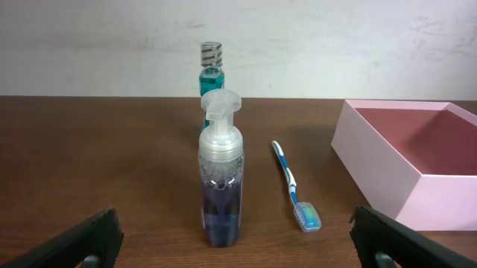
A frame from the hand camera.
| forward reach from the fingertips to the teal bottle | 29 centimetres |
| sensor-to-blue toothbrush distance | 30 centimetres |
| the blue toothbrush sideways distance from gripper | 8 centimetres right |
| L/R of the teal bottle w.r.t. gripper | left |
